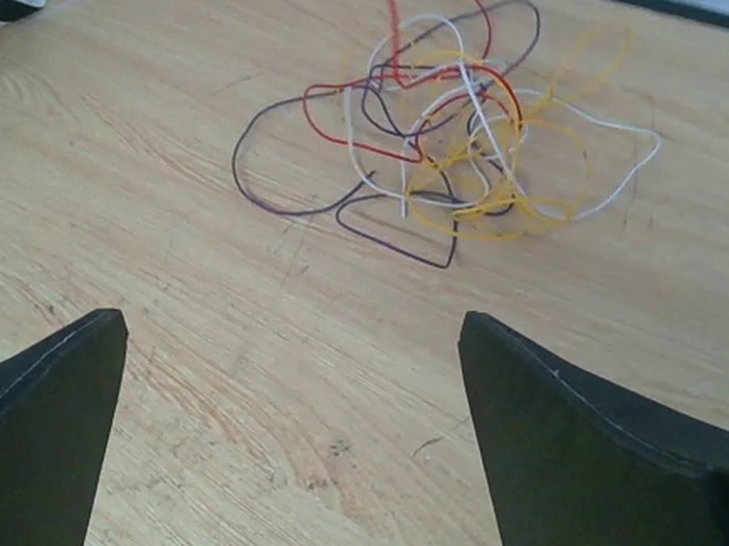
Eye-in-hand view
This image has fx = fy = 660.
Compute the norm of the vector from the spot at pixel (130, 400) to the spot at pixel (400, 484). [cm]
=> 14.8 cm
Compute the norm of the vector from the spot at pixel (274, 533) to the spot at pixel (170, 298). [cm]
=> 14.3 cm
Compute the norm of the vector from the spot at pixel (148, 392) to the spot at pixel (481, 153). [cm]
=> 23.7 cm
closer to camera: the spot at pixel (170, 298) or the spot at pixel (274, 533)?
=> the spot at pixel (274, 533)
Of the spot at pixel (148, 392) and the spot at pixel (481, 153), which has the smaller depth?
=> the spot at pixel (148, 392)
